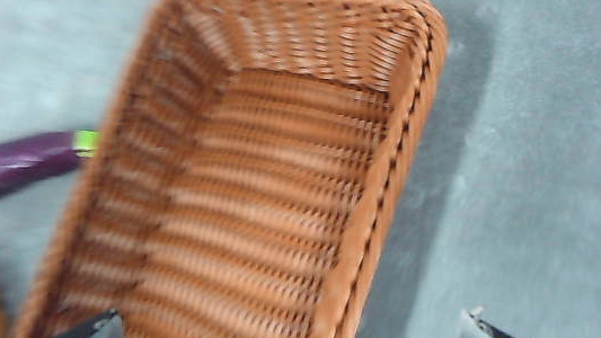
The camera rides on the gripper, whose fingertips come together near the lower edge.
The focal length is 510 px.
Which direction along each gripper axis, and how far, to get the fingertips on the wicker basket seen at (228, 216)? Measured from the fingertips in the gripper frame, the wicker basket seen at (228, 216) lies 4.7 centimetres left, 4.3 centimetres down and 20.0 centimetres forward.
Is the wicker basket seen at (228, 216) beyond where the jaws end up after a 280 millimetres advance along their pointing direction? No.
